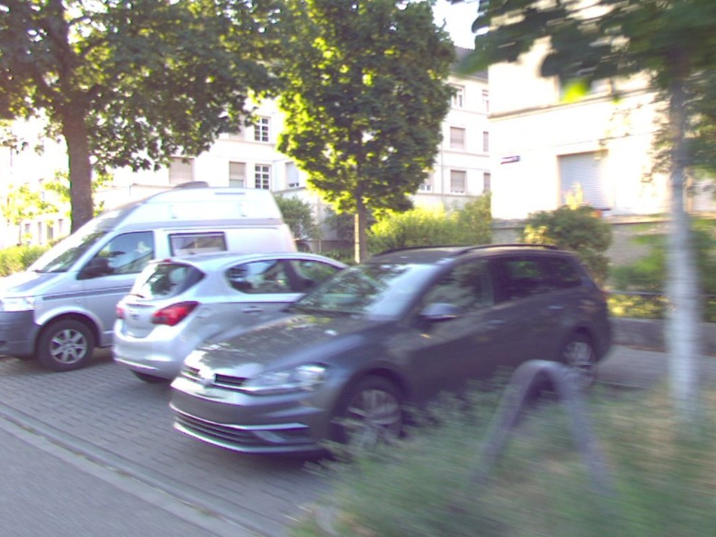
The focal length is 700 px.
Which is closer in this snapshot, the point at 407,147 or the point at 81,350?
the point at 81,350

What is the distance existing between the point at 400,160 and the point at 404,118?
3.46 ft

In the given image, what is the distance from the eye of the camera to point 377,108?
15.8m

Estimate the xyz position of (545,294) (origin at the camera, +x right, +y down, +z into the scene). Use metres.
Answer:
(1.72, 0.22, 6.30)

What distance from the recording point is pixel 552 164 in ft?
60.3

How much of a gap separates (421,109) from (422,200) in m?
5.57

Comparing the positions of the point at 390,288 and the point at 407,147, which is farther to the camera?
the point at 407,147

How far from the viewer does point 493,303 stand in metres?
5.76

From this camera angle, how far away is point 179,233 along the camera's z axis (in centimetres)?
1064

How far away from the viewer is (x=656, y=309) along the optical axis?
30.8ft

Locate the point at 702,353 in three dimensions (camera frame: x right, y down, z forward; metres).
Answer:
(4.30, 1.04, 8.48)

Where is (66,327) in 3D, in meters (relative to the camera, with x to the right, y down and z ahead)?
(-3.76, 0.74, 9.46)

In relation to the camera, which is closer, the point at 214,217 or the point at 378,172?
the point at 214,217

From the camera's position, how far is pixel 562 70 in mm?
4071

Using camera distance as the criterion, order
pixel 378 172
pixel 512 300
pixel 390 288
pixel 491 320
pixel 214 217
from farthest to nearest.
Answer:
pixel 378 172
pixel 214 217
pixel 390 288
pixel 512 300
pixel 491 320

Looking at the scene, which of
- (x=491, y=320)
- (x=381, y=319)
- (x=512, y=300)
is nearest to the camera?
(x=381, y=319)

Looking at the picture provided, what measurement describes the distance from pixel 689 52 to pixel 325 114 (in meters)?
15.6

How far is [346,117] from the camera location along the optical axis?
16479 mm

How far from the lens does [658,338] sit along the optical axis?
29.9ft

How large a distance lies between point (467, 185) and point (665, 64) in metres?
46.1

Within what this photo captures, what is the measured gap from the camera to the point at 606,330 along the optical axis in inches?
268

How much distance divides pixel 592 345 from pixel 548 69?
3330 mm

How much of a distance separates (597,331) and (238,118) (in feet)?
37.4
